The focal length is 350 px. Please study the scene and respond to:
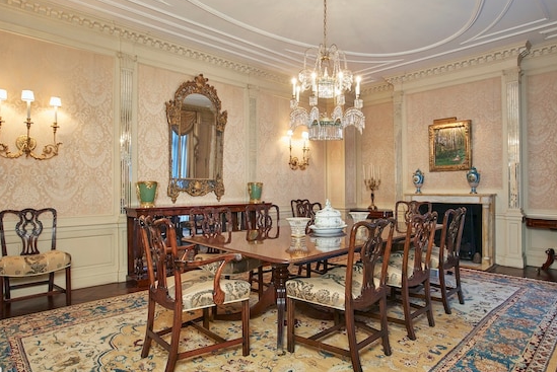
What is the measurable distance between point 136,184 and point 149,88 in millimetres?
1306

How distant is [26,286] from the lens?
142 inches

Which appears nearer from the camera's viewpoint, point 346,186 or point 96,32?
point 96,32

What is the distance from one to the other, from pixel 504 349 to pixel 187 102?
15.1ft

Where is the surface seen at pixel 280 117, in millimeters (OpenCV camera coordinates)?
(42, -1248, 6365)

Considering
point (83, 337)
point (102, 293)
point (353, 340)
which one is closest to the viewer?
point (353, 340)

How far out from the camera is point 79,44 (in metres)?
4.18

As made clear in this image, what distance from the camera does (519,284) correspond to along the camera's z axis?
400 cm

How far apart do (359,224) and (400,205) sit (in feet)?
15.4

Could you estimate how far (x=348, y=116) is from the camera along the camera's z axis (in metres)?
3.72

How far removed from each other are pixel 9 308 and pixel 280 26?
13.9 ft

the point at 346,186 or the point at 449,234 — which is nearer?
the point at 449,234

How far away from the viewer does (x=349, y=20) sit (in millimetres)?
4237

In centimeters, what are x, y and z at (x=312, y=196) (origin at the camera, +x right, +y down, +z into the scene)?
(69, 20, 693)

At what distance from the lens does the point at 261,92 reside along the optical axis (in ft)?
20.0

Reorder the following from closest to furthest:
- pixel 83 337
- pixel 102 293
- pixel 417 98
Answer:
1. pixel 83 337
2. pixel 102 293
3. pixel 417 98

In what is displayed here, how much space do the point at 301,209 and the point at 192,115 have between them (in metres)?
2.16

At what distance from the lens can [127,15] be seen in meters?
4.15

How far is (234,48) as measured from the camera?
511 centimetres

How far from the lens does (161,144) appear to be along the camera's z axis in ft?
16.0

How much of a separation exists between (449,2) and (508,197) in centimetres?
293

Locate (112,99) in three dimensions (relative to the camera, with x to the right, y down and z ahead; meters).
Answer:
(-2.06, -1.07, 4.43)

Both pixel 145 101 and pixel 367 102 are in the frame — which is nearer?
pixel 145 101
